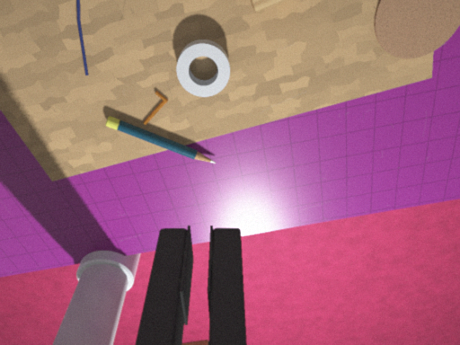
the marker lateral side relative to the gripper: Left
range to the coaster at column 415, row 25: 356 millimeters
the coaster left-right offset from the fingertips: Right: 211 millimeters
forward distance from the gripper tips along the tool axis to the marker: 272 millimeters
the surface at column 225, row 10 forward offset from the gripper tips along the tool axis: 291 millimeters
